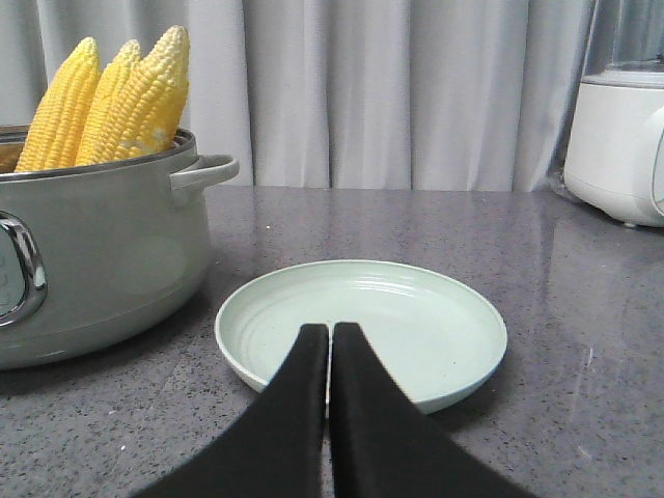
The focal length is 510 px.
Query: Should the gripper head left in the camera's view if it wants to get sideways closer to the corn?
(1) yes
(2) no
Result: (1) yes
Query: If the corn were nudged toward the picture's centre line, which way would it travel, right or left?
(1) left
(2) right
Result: (2) right
